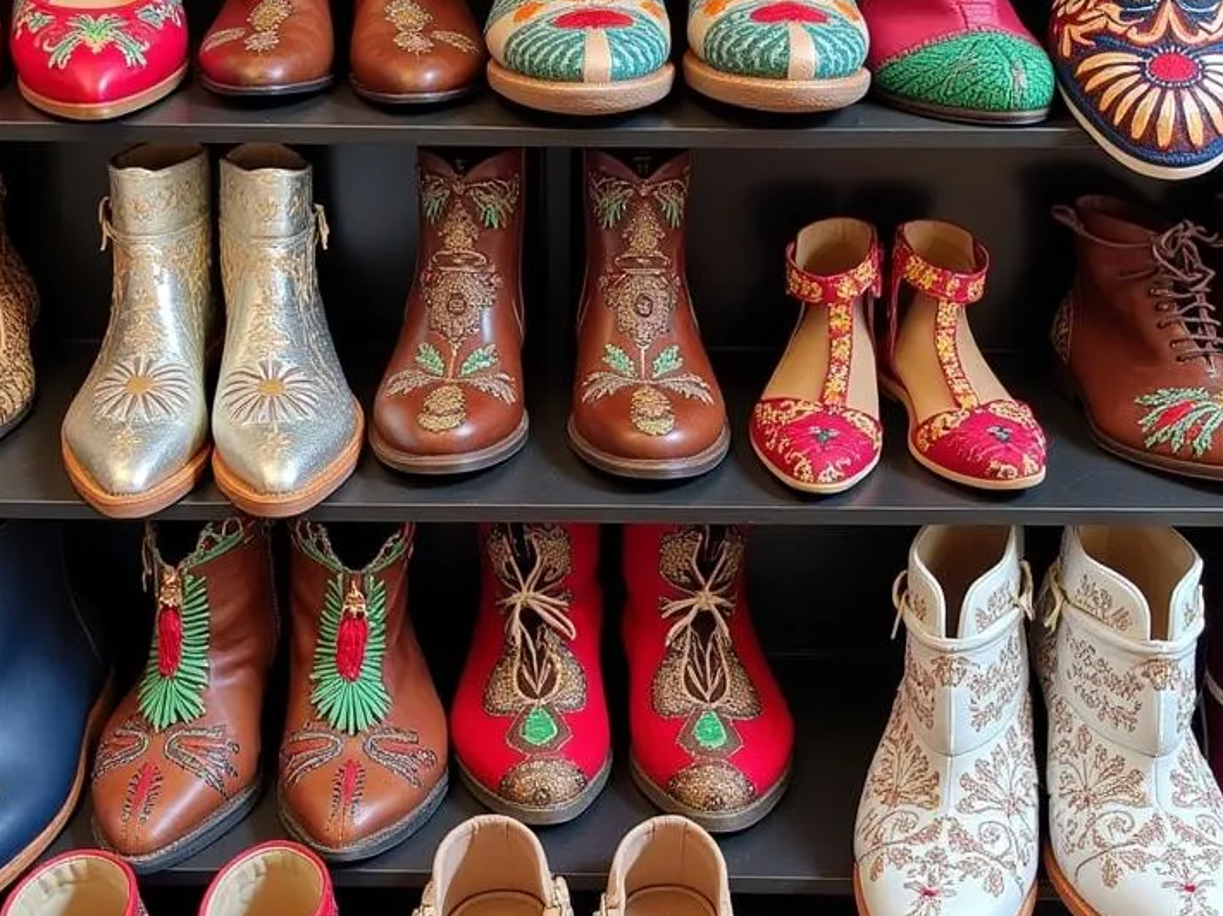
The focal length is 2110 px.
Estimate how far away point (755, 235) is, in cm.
102.7
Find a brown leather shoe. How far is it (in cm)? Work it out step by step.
Pixel: (193, 701)
Opposite edges: (147, 870), (240, 520)
Span in pixels = sqrt((240 - 147)**2 + (870 - 520)**2) = 362 px
Physical span ~ 16.5 cm
Depth = focal length * physical span / span in pixels = 2110 * 16.5 / 362 = 96.2 cm
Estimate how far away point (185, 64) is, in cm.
88.9
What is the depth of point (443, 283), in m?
0.937
